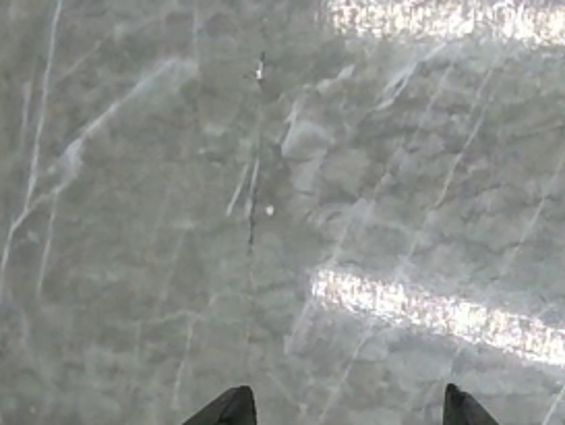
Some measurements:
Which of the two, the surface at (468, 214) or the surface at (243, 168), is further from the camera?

surface at (243, 168)

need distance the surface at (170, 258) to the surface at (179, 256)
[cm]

0.6

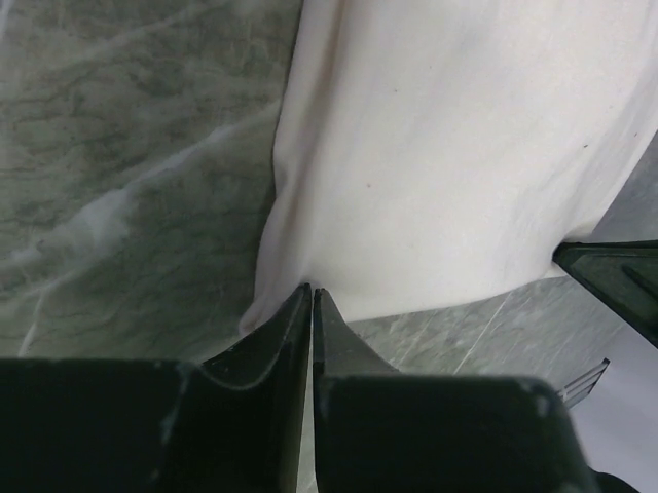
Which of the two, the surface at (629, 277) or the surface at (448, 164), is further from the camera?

surface at (629, 277)

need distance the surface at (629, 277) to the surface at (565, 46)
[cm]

16.3

